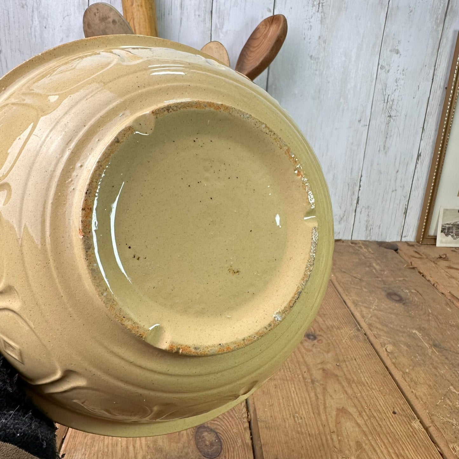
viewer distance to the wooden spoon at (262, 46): 759 millimeters.
